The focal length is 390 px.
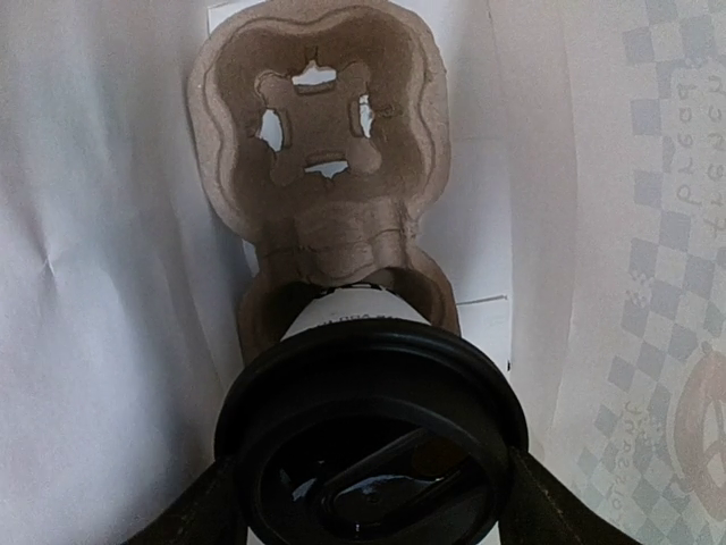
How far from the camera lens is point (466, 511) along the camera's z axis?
8.5 cm

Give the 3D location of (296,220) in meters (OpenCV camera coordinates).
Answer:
(-0.032, -0.022, 0.169)

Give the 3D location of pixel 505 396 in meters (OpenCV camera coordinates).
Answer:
(0.036, 0.033, 0.093)

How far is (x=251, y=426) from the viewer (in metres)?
0.09

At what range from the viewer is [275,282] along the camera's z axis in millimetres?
174

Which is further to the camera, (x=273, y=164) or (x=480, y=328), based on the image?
(x=480, y=328)

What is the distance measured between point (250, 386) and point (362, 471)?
1.38 inches

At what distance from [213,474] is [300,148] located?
0.14 m

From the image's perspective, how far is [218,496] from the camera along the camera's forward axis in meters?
0.07

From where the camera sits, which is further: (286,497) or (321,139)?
(321,139)

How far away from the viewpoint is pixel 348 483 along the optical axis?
8.6 cm

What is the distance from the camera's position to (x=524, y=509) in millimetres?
74

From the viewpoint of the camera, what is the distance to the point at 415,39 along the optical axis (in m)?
0.14

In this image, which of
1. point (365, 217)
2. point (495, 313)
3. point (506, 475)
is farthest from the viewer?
point (495, 313)

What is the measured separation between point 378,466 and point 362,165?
12.8 cm

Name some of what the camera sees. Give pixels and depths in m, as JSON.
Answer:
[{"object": "lidded coffee cup", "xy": [374, 443], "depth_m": 0.087}, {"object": "carrier", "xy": [318, 227], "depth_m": 0.168}]

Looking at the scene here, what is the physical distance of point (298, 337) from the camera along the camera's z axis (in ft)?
0.30

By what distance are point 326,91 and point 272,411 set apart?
0.449 feet
